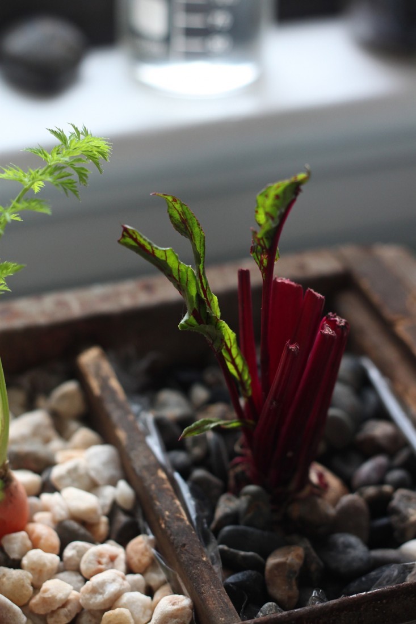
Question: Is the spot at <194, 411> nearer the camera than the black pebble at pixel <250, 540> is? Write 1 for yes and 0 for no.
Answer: 0

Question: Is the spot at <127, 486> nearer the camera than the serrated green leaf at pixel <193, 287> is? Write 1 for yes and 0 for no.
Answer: 0

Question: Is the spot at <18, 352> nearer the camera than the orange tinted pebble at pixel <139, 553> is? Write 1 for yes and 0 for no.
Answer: 0

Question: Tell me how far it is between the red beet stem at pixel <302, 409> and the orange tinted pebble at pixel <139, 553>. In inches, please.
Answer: 3

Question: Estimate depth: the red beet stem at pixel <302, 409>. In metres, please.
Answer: 0.46

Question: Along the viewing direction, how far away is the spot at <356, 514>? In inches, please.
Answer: 19

